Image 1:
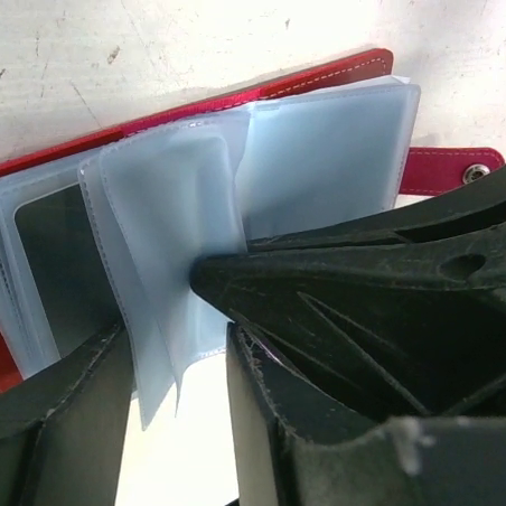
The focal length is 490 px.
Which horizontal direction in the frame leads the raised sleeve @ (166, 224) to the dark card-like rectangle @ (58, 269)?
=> Left
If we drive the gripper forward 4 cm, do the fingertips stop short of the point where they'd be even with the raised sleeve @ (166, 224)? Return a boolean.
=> False
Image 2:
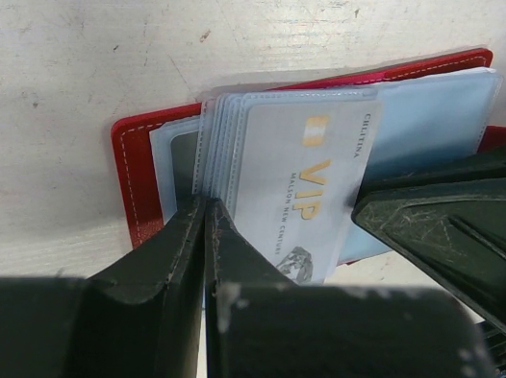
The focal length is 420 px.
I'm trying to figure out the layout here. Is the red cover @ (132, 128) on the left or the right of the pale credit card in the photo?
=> Left
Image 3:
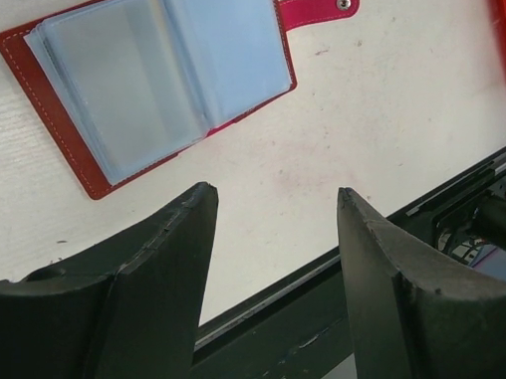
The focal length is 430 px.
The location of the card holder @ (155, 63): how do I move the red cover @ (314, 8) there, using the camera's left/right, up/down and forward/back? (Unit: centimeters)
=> Left 9.5 cm, down 4.6 cm, back 4.3 cm
